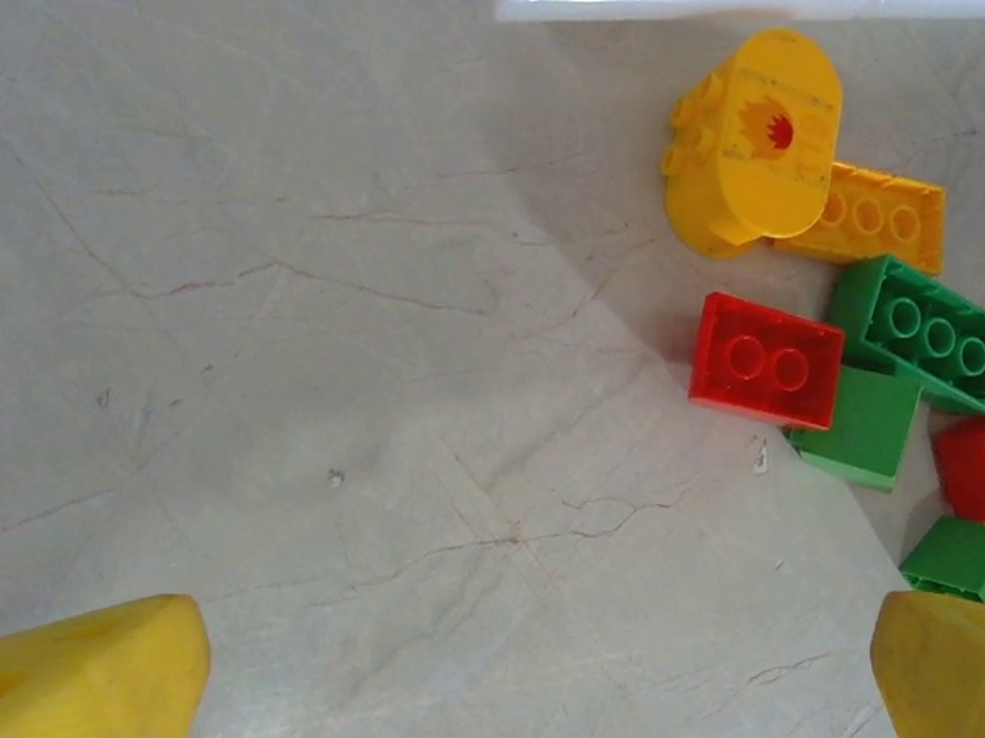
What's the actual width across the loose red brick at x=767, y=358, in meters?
0.032 meters

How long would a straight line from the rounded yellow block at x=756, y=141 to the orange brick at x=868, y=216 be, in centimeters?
6.7 centimeters

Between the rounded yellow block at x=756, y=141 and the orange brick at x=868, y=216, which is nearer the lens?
the rounded yellow block

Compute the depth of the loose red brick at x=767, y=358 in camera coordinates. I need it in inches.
7.9 inches

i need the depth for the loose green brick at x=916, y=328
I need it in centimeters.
21.6 centimeters

